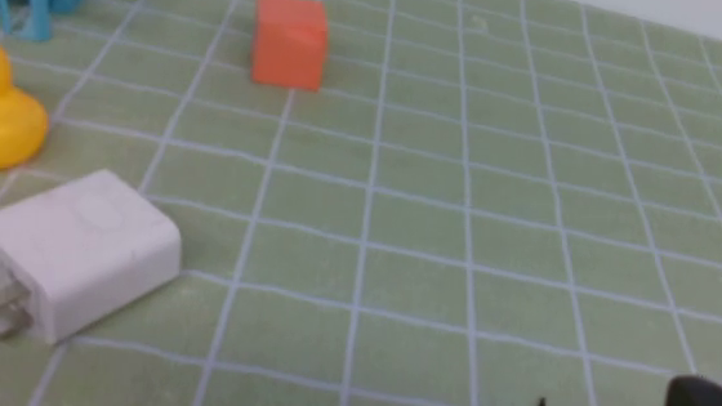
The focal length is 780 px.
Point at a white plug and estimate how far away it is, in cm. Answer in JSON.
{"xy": [87, 246], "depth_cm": 26.3}
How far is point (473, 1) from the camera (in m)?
0.574
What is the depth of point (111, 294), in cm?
26.9
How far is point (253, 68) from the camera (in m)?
0.414
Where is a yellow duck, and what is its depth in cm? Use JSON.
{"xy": [23, 117], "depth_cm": 31.9}
